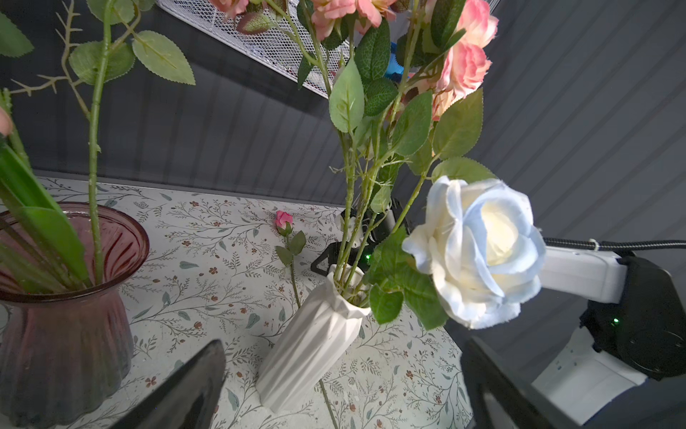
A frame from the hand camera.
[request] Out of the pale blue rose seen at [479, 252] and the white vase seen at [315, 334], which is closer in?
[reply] The pale blue rose
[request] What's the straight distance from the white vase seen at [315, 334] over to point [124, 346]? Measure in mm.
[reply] About 210mm
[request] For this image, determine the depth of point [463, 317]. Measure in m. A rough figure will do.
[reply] About 0.12m
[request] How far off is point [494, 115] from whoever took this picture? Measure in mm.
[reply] About 727mm
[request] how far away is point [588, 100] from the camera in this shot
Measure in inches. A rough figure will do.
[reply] About 23in
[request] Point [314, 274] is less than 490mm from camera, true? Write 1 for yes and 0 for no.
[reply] 0
